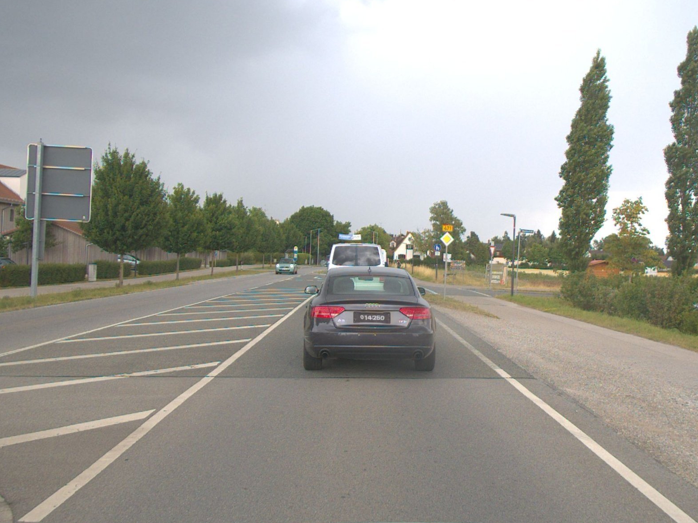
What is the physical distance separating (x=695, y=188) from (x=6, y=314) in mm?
42277

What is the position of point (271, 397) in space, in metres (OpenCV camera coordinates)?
(-0.85, 1.42, 7.93)

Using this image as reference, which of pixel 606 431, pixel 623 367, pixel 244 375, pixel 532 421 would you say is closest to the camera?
pixel 606 431

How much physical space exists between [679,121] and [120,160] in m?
36.2

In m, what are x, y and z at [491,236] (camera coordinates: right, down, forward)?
(10.01, -1.71, 50.13)

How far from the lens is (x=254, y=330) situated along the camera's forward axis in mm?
15298

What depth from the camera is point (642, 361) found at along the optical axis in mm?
12359

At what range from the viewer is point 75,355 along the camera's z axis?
436 inches

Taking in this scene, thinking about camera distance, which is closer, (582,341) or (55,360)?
(55,360)

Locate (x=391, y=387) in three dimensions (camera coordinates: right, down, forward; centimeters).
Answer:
(51, 143, 851)

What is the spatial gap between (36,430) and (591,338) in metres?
13.1

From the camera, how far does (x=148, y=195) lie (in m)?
40.9

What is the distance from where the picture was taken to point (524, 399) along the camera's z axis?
787 cm

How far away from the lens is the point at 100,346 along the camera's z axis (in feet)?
40.7

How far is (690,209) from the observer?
46196 millimetres

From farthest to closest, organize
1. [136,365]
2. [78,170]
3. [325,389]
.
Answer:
[78,170]
[136,365]
[325,389]

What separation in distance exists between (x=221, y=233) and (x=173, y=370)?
54972 mm

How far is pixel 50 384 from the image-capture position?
28.4 feet

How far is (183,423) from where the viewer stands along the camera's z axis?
658 cm

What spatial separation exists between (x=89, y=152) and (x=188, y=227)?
23506 mm

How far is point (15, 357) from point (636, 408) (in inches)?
341

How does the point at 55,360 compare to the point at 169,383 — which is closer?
the point at 169,383
